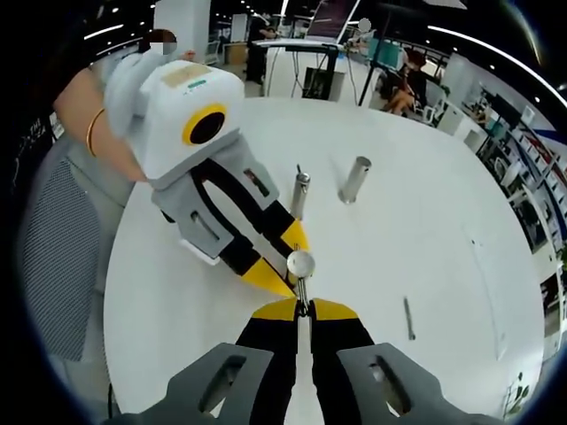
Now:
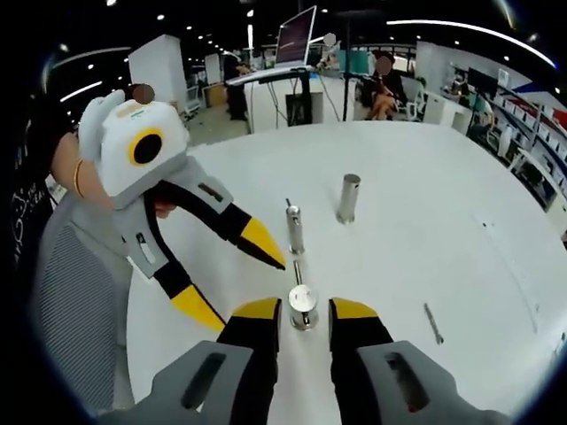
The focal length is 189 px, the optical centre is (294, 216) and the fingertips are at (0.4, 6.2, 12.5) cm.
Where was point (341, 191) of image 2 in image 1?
[350, 171]
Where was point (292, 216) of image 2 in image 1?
[301, 183]
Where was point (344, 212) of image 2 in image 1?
[347, 191]
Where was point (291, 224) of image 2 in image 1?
[298, 191]
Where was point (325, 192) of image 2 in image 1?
[331, 167]
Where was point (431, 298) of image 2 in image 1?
[411, 295]
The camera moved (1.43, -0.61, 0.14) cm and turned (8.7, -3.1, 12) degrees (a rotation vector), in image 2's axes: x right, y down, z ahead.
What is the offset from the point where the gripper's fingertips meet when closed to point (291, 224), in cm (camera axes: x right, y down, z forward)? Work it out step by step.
Match in image 1: (298, 191)
Lens distortion: small
Corrected for the turn = (298, 191) rotated by (-8.7, 3.1, -12) degrees = (306, 218)
Parallax in x = 306 - 291 = 15 px
Pixels from centre = 306 - 294 = 12 px
Depth = (focal length * move right - pixels from centre * move ahead) / parallax = (189 * 1.43 - 12 * 0.14) / 15 = (270.27 - 1.68) / 15 = 268.59 / 15 = 17.9 cm
Right of the camera = (x - centre x) * depth / focal length = (291 - 294) * 17.9 / 189 = -0.3 cm
Down from the camera = (y - centre y) * depth / focal length = (224 - 216) * 17.9 / 189 = 0.8 cm
Offset = (right, down, depth) - fingertips = (-0.3, 0.8, 17.9) - (0.4, 6.2, 12.5) = (-0.7, -5.4, 5.4) cm
Between the fingers? no
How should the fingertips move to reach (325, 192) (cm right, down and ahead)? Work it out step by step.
Match in image 1: (331, 167)
Lens distortion: small
Corrected for the turn = (331, 167) rotated by (-8.7, 3.1, -12) degrees = (333, 189)
Parallax in x = 333 - 325 = 8 px, too small to triangulate
Depth ~ 28.3 cm
Right of the camera = (x - centre x) * depth / focal length = (325 - 294) * 28.3 / 189 = 4.6 cm
Down from the camera = (y - centre y) * depth / focal length = (192 - 216) * 28.3 / 189 = -3.6 cm
Offset = (right, down, depth) - fingertips = (4.6, -3.6, 28.3) - (0.4, 6.2, 12.5) = (4.2, -9.8, 15.8) cm
Between the fingers? no
